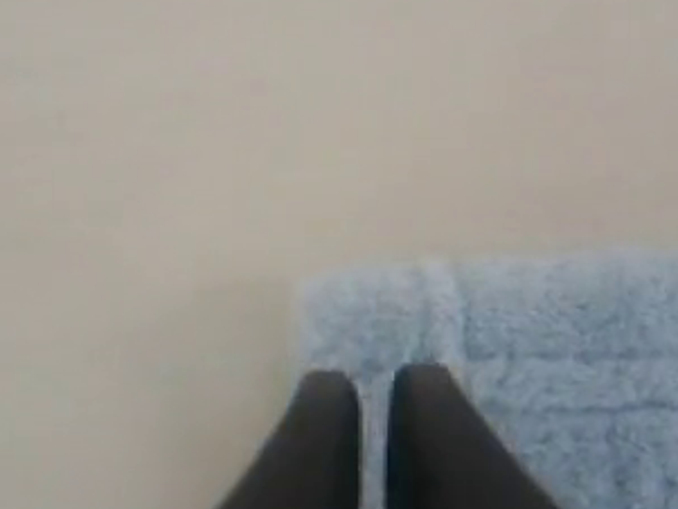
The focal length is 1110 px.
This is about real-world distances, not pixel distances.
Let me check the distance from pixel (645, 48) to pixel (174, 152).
roughly 0.077 metres
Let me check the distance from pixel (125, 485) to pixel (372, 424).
roughly 0.070 metres
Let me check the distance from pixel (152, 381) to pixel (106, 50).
roughly 0.057 metres
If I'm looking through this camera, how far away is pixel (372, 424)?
roughly 0.110 metres
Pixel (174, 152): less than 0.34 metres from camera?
yes
